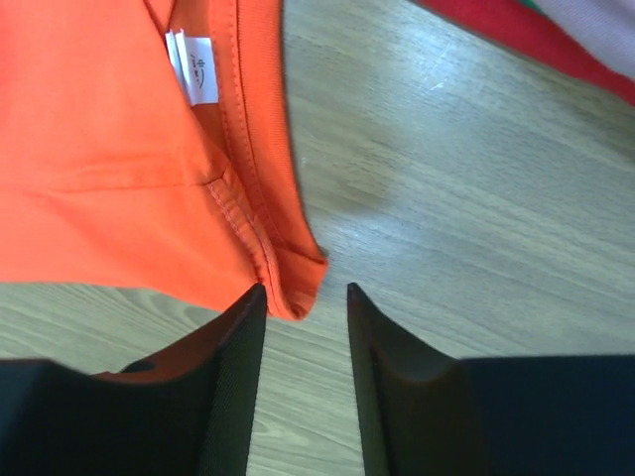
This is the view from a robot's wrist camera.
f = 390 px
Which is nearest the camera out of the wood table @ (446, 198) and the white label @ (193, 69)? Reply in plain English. The white label is nearer the lens.
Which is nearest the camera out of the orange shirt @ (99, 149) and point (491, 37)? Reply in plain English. Point (491, 37) is nearer the lens.
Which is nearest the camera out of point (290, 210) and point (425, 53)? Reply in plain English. Point (425, 53) is nearer the lens.
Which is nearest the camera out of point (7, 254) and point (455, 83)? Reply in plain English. Point (455, 83) is nearer the lens.
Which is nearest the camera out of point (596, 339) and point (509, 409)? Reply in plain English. Point (509, 409) is nearer the lens.
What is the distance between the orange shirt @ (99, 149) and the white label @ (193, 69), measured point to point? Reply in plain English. The distance is about 2.4in.
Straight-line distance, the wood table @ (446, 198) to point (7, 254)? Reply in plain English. My estimate is 8.9in.
